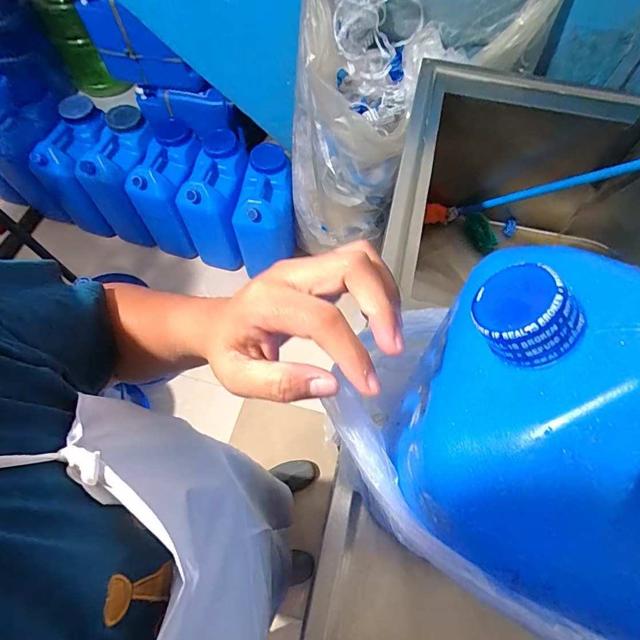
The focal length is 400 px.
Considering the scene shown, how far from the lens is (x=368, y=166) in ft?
3.482

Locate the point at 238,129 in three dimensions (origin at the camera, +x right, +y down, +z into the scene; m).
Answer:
(-0.352, -0.837, 1.796)

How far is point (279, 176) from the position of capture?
54.52 inches

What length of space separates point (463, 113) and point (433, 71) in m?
0.128

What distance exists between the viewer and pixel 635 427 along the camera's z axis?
140 mm

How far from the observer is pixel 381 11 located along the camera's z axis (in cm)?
98.1

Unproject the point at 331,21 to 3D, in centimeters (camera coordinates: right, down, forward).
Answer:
(3.0, -70.6, 96.4)

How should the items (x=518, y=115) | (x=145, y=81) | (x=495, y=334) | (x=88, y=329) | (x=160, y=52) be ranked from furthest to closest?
(x=145, y=81) → (x=160, y=52) → (x=518, y=115) → (x=88, y=329) → (x=495, y=334)

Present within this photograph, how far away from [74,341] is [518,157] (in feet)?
3.562

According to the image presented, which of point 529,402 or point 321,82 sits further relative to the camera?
point 321,82

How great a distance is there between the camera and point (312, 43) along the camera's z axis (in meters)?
0.950

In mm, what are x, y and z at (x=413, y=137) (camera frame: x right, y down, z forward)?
(188, -365, 802)

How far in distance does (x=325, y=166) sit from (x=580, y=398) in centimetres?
106.7

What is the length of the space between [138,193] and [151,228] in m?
0.160

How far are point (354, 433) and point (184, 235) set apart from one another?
1.429m

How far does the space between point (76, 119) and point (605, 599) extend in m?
1.905

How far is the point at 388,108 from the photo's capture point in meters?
1.046

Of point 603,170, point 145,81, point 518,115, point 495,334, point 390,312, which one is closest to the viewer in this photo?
point 495,334

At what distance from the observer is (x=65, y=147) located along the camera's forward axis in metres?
1.481

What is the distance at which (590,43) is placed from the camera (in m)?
0.946

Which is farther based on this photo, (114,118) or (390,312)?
(114,118)

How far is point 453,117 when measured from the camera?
95.6 centimetres
